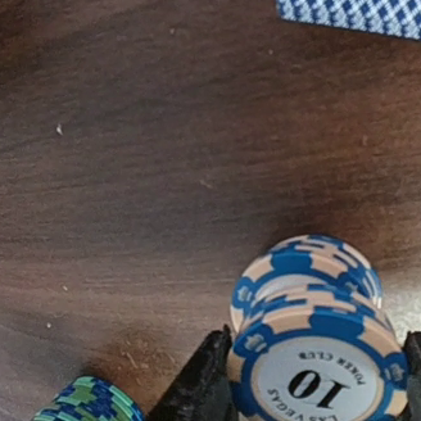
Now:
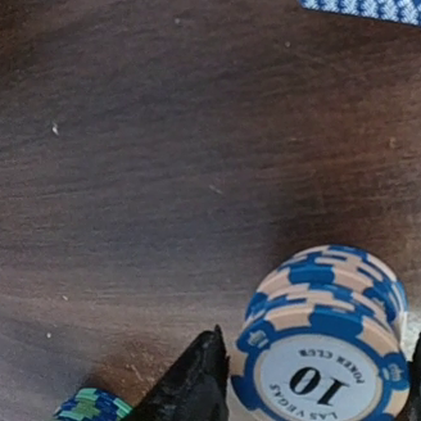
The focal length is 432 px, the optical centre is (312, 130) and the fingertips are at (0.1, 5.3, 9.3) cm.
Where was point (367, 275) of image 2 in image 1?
[343, 261]
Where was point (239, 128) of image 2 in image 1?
[227, 128]
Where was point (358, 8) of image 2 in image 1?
[331, 19]
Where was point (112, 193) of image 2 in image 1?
[111, 188]
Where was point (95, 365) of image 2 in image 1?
[92, 353]
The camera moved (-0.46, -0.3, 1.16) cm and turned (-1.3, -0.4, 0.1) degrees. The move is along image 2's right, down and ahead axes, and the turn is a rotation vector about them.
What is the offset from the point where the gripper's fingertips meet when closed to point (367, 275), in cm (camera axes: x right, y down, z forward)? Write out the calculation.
Same point in image 1: (343, 261)
Lens distortion: small
With the camera's turn undone = (343, 261) rotated by (1.3, 0.4, -0.1) degrees = (346, 250)
Disparity in y = 250 - 275 = -25 px
Pixels from centre = 250 - 130 = 120 px
Depth = (focal length * move down - pixels from centre * move ahead) / disparity = (432 * (-0.3) - 120 * 1.16) / (-25) = (-129.6 - 139.2) / (-25) = -268.8 / (-25) = 10.8 cm
Right of the camera ≈ 1.4 cm
Down from the camera ≈ 3.8 cm
From the fingertips = (right, down, depth) - fingertips = (1.4, 3.8, 10.8) - (0.1, 5.3, 9.3) = (1.3, -1.5, 1.5) cm
Between the fingers? no
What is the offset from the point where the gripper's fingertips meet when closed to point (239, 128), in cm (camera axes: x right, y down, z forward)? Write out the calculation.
Same point in image 1: (227, 128)
Lens distortion: small
With the camera's turn undone = (227, 128) rotated by (1.3, 0.4, -0.1) degrees = (230, 118)
Disparity in y = 118 - 128 = -10 px
Pixels from centre = 118 - 130 = -12 px
Depth = (focal length * move down - pixels from centre * move ahead) / disparity = (432 * (-0.3) - (-12) * 1.16) / (-10) = (-129.6 - (-13.92)) / (-10) = -115.68 / (-10) = 11.6 cm
Right of the camera = (x - centre x) * depth / focal length = (239 - 312) * 11.6 / 432 = -2.0 cm
Down from the camera = (y - centre y) * depth / focal length = (128 - 130) * 11.6 / 432 = -0.1 cm
From the fingertips = (right, down, depth) - fingertips = (-2.0, -0.1, 11.6) - (0.1, 5.3, 9.3) = (-2.1, -5.4, 2.3) cm
Between the fingers? no
